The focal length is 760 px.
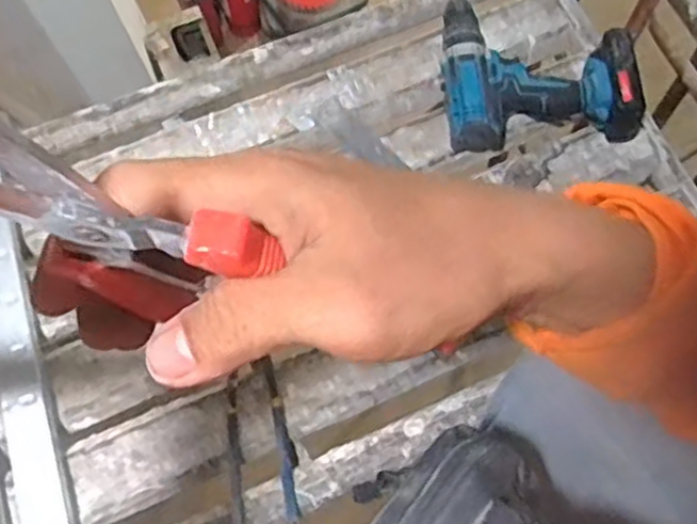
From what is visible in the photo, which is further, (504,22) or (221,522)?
(504,22)

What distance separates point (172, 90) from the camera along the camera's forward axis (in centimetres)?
87.7

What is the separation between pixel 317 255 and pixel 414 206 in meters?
0.034

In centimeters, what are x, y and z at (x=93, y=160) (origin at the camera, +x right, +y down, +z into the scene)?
(-28.6, -11.7, 86.0)

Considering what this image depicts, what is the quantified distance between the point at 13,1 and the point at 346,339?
182.2 centimetres

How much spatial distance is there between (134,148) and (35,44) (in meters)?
1.210

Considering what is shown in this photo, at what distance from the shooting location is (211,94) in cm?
87.9

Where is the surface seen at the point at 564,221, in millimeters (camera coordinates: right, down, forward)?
(71, -14, 244)

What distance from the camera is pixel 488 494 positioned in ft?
1.024

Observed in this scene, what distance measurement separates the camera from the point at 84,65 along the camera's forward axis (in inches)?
77.45

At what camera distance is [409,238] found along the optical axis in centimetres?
21.9

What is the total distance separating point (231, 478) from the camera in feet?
2.449

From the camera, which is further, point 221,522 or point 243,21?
point 243,21

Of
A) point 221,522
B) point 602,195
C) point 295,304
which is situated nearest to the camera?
point 295,304

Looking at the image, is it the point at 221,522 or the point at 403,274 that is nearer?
the point at 403,274

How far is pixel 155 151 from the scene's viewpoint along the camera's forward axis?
2.848 ft

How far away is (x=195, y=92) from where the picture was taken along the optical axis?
0.877 meters

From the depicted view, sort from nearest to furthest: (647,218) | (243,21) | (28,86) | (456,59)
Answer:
(647,218) < (456,59) < (28,86) < (243,21)

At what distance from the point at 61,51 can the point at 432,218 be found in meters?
1.915

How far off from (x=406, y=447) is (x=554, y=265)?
0.539 meters

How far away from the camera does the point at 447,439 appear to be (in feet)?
1.098

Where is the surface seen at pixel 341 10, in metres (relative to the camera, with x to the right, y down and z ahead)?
(-0.024, -0.927, 2.697)

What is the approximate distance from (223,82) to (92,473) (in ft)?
1.423
